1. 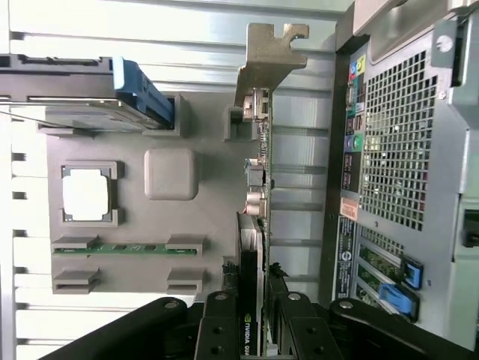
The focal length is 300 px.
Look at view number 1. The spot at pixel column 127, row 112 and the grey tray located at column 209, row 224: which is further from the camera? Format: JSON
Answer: {"answer": "grey tray located at column 209, row 224"}
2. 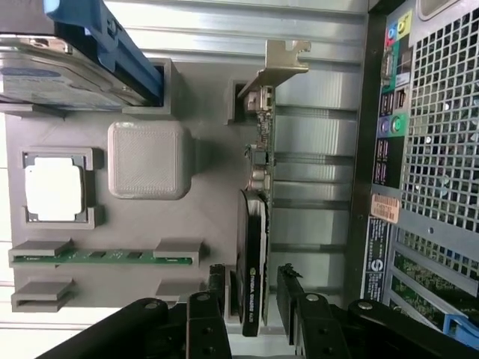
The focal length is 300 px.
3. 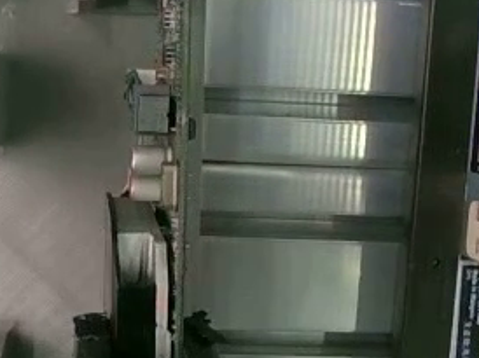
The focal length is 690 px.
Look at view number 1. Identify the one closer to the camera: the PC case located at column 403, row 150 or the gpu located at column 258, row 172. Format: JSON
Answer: {"answer": "gpu"}
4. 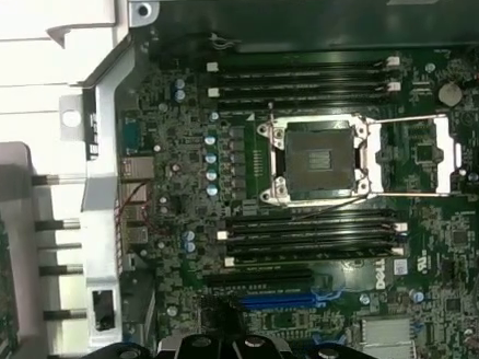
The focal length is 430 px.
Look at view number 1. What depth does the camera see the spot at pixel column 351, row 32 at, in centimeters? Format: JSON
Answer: {"answer_cm": 25.4}
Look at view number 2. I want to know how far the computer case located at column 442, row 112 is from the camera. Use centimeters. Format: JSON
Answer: {"answer_cm": 16.6}
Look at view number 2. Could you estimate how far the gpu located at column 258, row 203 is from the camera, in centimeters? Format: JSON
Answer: {"answer_cm": 17.7}
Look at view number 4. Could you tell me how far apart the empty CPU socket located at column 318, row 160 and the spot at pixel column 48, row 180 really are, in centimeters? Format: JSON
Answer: {"answer_cm": 23.1}
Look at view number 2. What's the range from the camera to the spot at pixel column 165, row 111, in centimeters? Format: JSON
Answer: {"answer_cm": 20.1}
